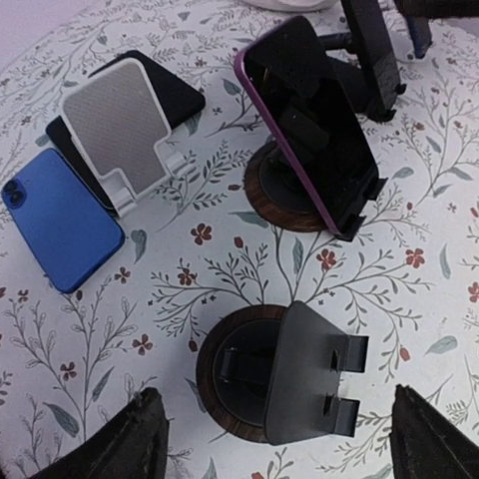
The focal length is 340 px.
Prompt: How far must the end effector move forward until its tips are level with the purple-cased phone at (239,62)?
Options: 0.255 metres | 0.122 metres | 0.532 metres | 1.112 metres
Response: 0.122 metres

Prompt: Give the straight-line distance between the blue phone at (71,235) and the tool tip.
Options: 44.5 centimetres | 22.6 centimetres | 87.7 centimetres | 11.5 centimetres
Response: 22.6 centimetres

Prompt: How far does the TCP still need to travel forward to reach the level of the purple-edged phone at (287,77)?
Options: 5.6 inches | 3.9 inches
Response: 5.6 inches

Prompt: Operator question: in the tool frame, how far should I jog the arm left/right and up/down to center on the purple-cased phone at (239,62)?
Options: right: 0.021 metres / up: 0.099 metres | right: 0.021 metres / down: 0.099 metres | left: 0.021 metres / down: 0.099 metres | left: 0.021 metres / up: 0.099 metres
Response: left: 0.021 metres / up: 0.099 metres

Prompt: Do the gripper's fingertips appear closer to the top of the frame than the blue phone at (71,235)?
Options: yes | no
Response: no

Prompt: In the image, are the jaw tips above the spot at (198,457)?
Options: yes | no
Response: yes

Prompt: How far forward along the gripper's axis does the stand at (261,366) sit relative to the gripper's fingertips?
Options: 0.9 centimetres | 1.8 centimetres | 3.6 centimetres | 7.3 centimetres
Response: 7.3 centimetres

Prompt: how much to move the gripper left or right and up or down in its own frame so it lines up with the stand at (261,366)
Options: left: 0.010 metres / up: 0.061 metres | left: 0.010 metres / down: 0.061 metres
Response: left: 0.010 metres / down: 0.061 metres

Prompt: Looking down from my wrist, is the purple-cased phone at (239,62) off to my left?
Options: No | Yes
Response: Yes

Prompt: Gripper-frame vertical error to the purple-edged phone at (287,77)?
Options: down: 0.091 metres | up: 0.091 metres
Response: up: 0.091 metres

